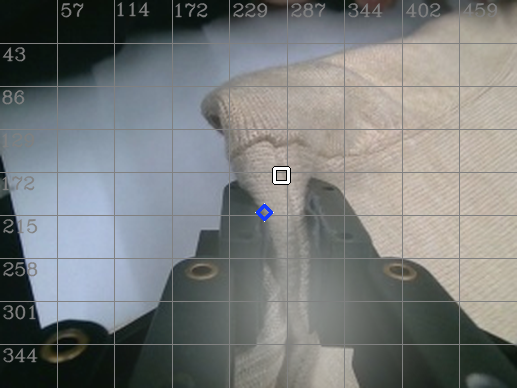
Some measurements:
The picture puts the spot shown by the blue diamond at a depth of 9.3cm.
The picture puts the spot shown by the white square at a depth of 9.5cm.
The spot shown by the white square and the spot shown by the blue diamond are 1.0cm apart.
